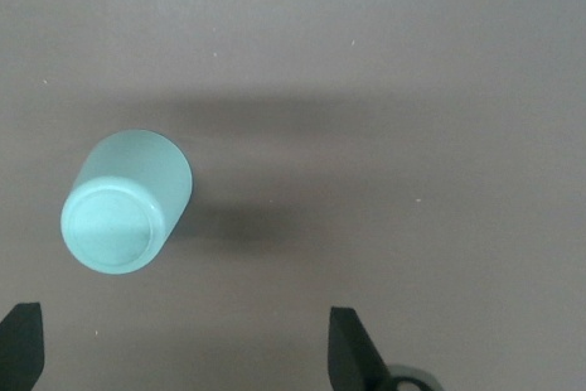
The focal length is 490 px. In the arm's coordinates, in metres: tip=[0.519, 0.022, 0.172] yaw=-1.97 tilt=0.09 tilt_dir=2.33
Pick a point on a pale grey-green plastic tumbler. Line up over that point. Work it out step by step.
Pale grey-green plastic tumbler: pixel (127, 198)
Spot straight below the gripper: (213, 176)
Offset right in the image ~ -0.042 m
Offset up in the image ~ 0.010 m (measured parallel to the ground, though from here the point appears below the landing spot)
Image right, in the arm's axes = (cos(yaw), sin(yaw)) = (cos(-1.97), sin(-1.97)) = (-0.389, -0.921)
Image up, in the arm's axes = (-sin(yaw), cos(yaw)) = (0.921, -0.389)
Move = offset right * image right + offset up * image up = -0.042 * (-0.389, -0.921) + 0.010 * (0.921, -0.389) = (0.026, 0.035) m
New position = tip + move = (0.519, 0.022) + (0.026, 0.035) = (0.545, 0.057) m
Distance to move = sqrt(0.026**2 + 0.035**2) = 0.044 m
Lined up before moving (within 0.02 m)? 0.044 >= 0.02, so no
